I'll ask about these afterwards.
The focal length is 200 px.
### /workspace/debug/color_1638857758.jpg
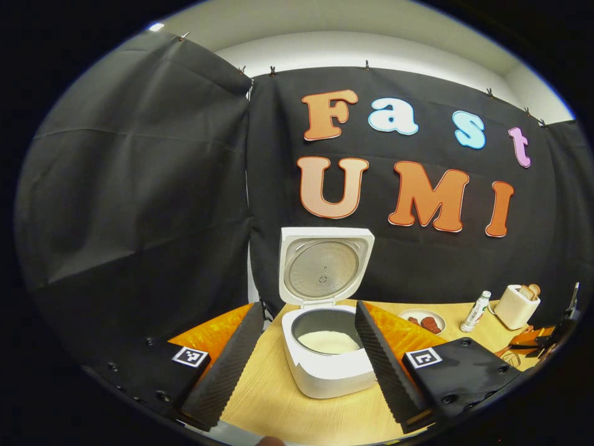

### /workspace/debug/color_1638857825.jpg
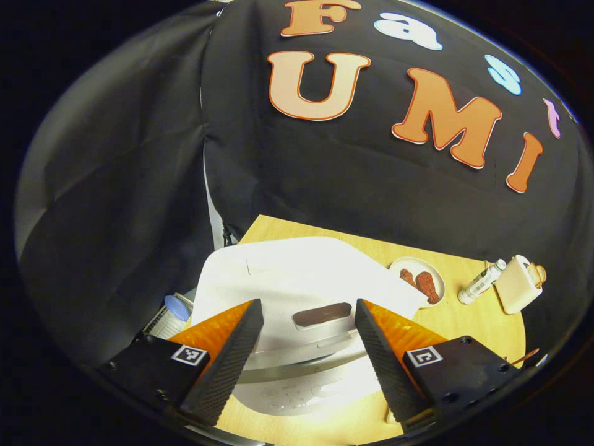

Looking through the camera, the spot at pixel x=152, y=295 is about 24.5 in away.
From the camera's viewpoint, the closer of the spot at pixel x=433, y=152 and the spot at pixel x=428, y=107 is the spot at pixel x=428, y=107.
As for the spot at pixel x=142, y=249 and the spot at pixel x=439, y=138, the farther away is the spot at pixel x=142, y=249.
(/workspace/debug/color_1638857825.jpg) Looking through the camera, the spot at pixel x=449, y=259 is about 22.0 in away.
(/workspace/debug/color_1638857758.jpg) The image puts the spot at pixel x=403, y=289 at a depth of 30.1 in.
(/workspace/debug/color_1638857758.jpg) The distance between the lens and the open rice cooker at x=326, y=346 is 17.7 in.
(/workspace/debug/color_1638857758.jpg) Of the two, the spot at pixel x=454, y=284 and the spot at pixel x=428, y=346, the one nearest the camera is the spot at pixel x=428, y=346.
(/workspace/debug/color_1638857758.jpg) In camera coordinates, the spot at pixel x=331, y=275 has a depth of 16.7 in.
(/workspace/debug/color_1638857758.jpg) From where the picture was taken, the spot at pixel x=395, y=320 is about 4.0 in away.
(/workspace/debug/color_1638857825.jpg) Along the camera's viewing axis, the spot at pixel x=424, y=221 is 23.4 in out.
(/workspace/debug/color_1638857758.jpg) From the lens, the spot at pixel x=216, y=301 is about 31.6 in away.
